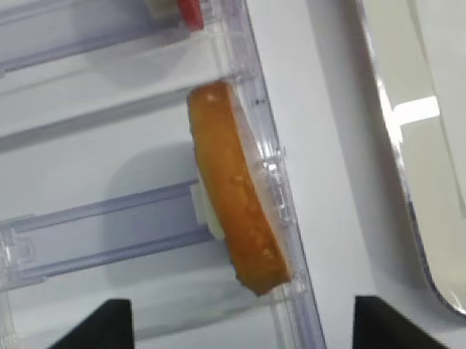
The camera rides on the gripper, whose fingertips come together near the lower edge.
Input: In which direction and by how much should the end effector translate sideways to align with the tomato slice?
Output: Seen from the wrist camera, the tomato slice is offset from the fingertips by 2.1cm to the left.
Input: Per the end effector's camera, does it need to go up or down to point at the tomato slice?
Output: Seen from the hand camera, aiming at the tomato slice calls for a shift up.
